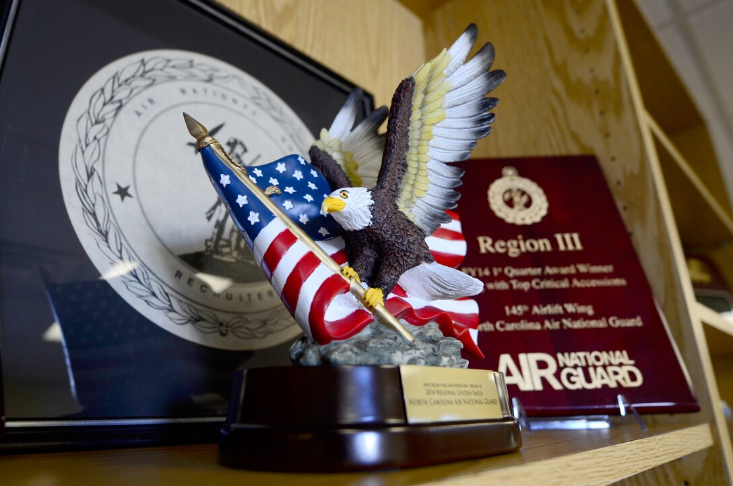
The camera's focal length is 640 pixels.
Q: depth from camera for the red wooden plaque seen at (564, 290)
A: roughly 21.2 in
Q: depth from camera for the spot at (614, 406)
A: roughly 18.7 in
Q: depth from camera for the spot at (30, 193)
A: roughly 15.4 in
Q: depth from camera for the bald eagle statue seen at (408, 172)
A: roughly 15.1 in
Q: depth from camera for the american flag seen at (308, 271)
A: roughly 14.0 in
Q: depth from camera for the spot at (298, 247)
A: roughly 14.2 in
